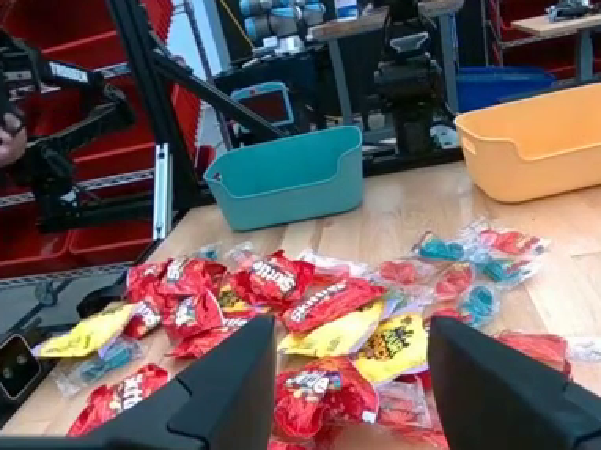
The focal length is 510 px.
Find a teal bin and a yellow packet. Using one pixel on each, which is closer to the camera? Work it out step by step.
Teal bin: pixel (279, 195), depth: about 62.1 cm
Yellow packet: pixel (96, 329), depth: about 46.0 cm
Comparison: 46.0 < 62.1
Closer to the camera: yellow packet
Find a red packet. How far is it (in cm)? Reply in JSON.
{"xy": [110, 398], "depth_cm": 37.6}
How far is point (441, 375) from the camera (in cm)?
9.7
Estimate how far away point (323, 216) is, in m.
0.65
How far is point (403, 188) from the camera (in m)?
0.68
